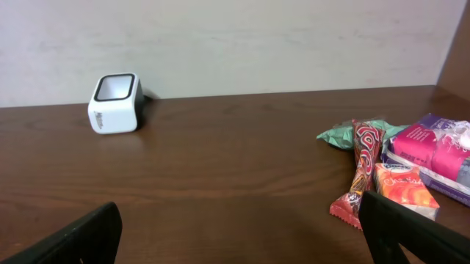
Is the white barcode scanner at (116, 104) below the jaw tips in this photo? Nope.
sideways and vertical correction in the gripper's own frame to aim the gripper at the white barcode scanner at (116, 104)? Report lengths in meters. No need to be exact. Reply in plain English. The alignment correction needed for the white barcode scanner at (116, 104) in gripper coordinates is 0.21 m to the left and 0.06 m down.
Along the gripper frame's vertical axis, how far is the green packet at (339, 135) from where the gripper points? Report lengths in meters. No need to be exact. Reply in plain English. The TCP, moving up or down in the tool frame to center on the green packet at (339, 135), needs to go 0.10 m down.
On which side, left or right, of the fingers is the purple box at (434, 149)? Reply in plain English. The purple box at (434, 149) is positioned to the gripper's right.
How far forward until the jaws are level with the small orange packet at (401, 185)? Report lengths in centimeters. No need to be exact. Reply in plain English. The gripper's remaining advance to be level with the small orange packet at (401, 185) is 16 cm.
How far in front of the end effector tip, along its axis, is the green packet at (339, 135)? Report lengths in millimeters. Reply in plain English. Counting only the direction the gripper points, the green packet at (339, 135) is ahead of the jaw tips by 278 mm.
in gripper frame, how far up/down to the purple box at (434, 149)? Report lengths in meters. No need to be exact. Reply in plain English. In the end effector's frame, the vertical correction needed to align with the purple box at (434, 149) is 0.08 m down.
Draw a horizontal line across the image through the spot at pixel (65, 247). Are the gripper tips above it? Yep.
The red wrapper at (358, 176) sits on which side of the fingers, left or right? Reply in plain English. The side of the gripper that the red wrapper at (358, 176) is on is the right.
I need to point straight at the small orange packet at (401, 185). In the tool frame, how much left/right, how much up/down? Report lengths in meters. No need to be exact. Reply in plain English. To center the small orange packet at (401, 185) on the tool axis, the gripper moves 0.20 m to the right and 0.11 m down.
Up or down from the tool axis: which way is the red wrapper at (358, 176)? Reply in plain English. To aim directly at the red wrapper at (358, 176), the end effector must shift, in its own frame, down.
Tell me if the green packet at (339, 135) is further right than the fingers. Yep
